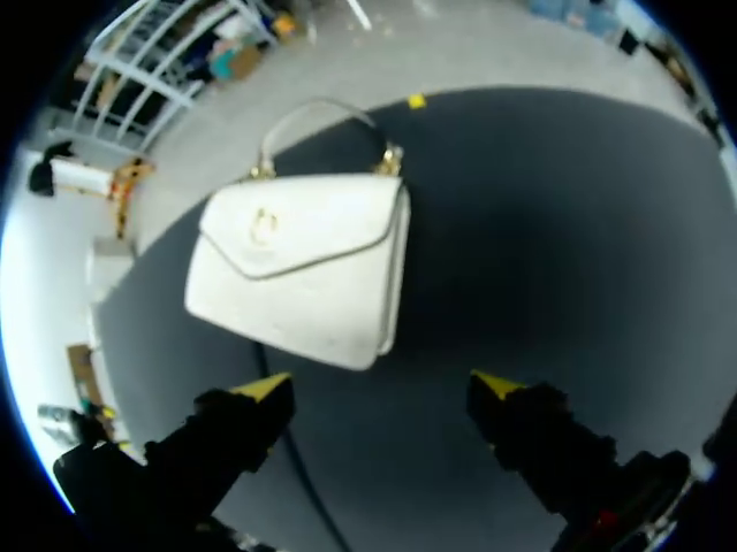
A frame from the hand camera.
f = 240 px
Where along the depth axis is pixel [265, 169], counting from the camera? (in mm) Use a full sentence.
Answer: Pixel [265, 169] sits 230 mm from the camera.
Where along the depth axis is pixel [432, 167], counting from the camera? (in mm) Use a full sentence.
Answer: Pixel [432, 167] sits 197 mm from the camera.
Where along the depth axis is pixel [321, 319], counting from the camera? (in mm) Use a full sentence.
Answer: Pixel [321, 319] sits 151 mm from the camera.
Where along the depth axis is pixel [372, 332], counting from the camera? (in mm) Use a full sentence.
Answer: Pixel [372, 332] sits 144 mm from the camera.
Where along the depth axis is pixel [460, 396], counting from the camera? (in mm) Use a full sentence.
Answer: Pixel [460, 396] sits 187 mm from the camera.
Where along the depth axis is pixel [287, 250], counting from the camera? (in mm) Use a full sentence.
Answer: Pixel [287, 250] sits 158 mm from the camera.
